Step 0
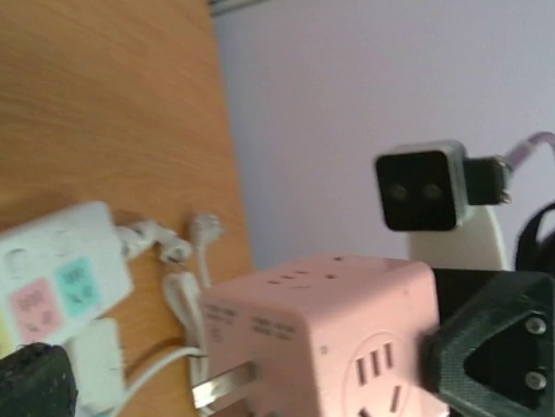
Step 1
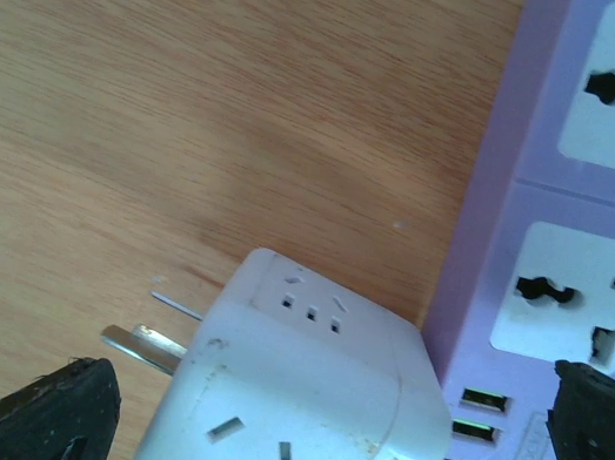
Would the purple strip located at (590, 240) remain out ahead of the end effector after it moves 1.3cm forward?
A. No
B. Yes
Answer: B
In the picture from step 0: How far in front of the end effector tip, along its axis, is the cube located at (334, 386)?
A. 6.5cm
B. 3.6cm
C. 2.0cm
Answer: B
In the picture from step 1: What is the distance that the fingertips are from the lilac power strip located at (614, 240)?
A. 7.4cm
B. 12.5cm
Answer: A
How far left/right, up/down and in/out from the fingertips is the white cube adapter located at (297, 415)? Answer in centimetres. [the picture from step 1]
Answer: Left: 0.7cm, down: 0.1cm, back: 0.6cm.
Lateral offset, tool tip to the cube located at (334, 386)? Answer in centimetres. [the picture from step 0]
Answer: Right: 0.6cm.
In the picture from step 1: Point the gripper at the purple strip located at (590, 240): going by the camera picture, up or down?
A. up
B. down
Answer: A
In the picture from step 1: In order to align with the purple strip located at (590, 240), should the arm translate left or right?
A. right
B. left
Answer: A
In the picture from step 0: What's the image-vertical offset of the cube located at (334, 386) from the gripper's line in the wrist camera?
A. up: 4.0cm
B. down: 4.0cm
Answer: B
